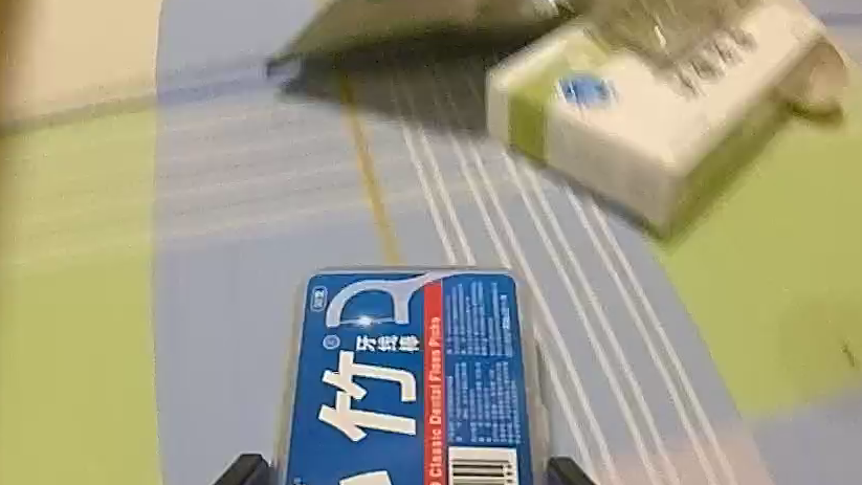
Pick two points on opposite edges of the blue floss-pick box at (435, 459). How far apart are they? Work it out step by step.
True span ≈ 5.4 cm
Edges: (277, 459), (548, 459)
Span in pixels = 548 - 277 = 271 px
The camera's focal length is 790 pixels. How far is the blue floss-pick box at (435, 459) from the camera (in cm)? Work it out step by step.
Distance from the camera = focal length × true span / span in pixels = 790 × 5.4 / 271 = 15.7 cm
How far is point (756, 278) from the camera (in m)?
0.223
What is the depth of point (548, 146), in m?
0.241
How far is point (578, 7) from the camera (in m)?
0.247
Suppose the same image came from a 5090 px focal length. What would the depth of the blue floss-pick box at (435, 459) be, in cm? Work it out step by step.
Distance from the camera = focal length × true span / span in pixels = 5090 × 5.4 / 271 = 101.4 cm
